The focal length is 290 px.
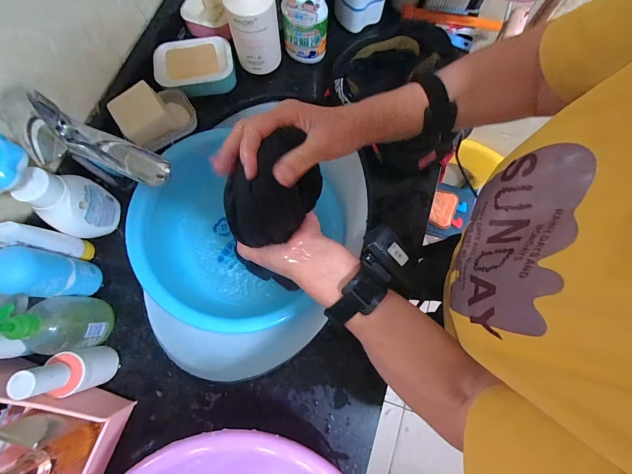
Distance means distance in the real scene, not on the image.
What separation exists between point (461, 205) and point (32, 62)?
3.639ft

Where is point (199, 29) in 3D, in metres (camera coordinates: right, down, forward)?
(-0.210, -0.374, 0.523)

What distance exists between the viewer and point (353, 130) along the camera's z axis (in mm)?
274

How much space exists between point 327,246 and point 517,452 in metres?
0.205

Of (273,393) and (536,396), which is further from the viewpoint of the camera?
(273,393)

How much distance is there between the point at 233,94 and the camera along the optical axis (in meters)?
0.520

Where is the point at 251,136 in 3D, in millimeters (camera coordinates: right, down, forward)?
(-55, -86, 250)

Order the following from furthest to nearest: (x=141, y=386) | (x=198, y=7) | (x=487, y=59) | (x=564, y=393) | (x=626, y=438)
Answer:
1. (x=198, y=7)
2. (x=141, y=386)
3. (x=487, y=59)
4. (x=564, y=393)
5. (x=626, y=438)

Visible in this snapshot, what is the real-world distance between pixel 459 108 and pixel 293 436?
441 millimetres

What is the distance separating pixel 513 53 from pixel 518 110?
0.054 metres

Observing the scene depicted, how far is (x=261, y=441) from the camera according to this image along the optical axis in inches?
11.82

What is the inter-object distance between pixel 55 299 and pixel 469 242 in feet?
1.613

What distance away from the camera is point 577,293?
165 mm

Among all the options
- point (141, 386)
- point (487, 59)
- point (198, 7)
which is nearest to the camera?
point (487, 59)

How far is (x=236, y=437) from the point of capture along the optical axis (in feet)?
0.983

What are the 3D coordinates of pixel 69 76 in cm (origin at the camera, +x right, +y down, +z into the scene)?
(-33.6, -21.9, 39.6)

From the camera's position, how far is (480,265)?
0.236 m

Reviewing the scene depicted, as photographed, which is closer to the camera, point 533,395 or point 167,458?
point 533,395

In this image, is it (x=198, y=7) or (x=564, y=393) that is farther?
(x=198, y=7)

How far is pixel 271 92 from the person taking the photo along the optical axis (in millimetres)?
520

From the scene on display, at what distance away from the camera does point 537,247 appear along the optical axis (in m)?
0.203

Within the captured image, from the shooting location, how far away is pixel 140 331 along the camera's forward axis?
0.428 m

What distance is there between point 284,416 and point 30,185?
426 millimetres
